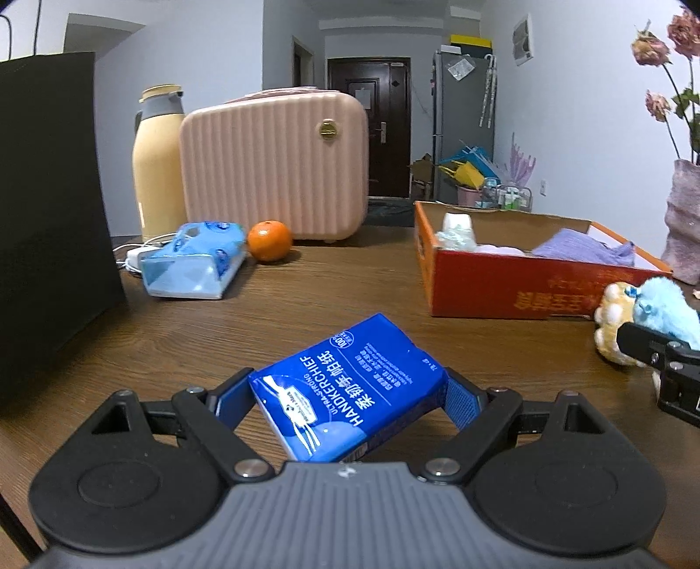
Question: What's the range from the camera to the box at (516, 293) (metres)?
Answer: Around 0.295 metres

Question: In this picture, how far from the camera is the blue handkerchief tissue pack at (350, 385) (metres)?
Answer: Around 0.128 metres

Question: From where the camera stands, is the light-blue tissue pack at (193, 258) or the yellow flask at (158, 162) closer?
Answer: The light-blue tissue pack

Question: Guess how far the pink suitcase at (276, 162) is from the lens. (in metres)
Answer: Around 0.457 metres

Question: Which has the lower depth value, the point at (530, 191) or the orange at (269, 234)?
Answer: The orange at (269, 234)

